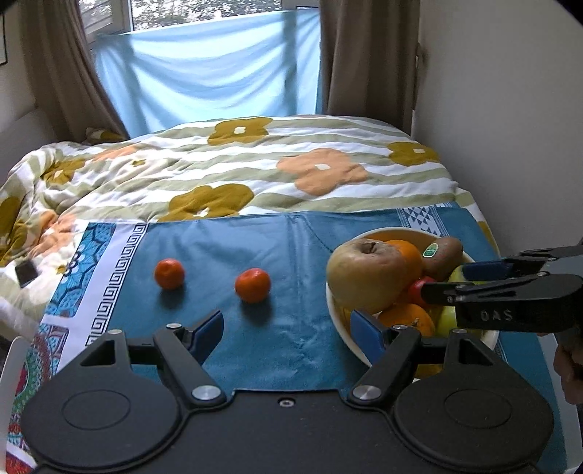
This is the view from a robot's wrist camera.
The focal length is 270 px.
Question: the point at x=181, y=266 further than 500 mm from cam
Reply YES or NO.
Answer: NO

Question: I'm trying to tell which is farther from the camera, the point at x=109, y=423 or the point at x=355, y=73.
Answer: The point at x=355, y=73 is deeper.

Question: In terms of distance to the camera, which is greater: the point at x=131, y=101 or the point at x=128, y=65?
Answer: It's the point at x=131, y=101.

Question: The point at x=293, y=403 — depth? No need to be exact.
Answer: Approximately 61 mm.

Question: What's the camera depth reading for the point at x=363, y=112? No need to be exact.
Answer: Close to 1308 mm.

